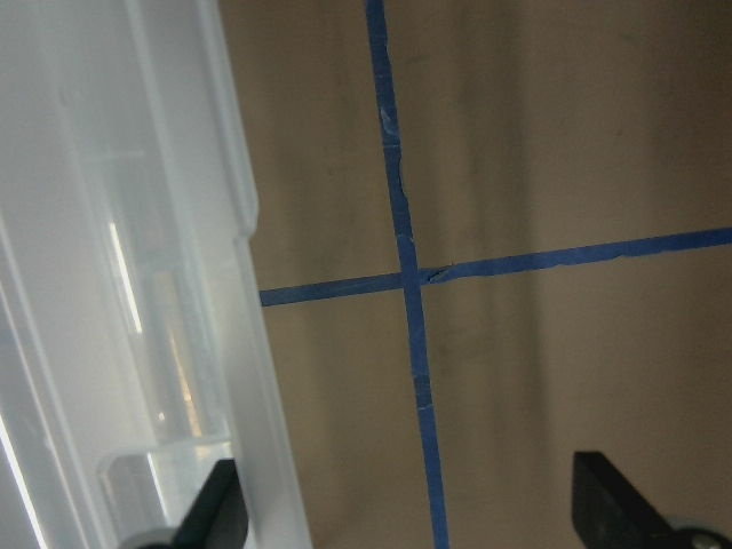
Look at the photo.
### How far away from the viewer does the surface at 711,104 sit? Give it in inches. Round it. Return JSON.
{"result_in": 11}

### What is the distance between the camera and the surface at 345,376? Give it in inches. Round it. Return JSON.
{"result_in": 13}

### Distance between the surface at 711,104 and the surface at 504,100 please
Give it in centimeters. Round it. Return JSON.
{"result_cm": 11}

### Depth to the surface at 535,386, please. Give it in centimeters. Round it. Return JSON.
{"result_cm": 33}

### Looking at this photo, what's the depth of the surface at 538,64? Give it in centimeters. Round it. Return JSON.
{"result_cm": 28}

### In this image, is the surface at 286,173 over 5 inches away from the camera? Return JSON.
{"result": true}

